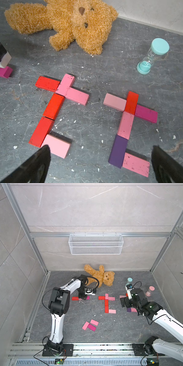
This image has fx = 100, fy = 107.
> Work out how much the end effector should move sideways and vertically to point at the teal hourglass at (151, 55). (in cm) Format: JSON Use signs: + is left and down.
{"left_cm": -12.8, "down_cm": -4.7}
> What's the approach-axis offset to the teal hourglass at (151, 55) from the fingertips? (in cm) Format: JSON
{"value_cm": 22.1}
